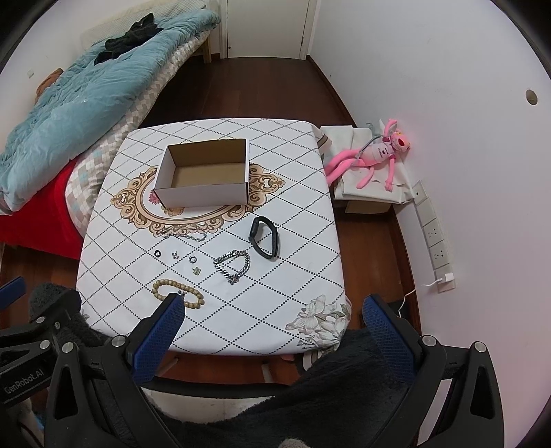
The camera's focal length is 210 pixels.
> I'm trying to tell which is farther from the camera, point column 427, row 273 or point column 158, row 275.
point column 427, row 273
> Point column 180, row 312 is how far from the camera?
10 centimeters
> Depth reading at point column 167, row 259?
35 centimeters
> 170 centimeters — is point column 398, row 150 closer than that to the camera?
yes
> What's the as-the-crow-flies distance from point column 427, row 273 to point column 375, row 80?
97 centimeters
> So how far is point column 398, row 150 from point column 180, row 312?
90 centimeters
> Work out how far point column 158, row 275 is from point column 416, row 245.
89 centimeters
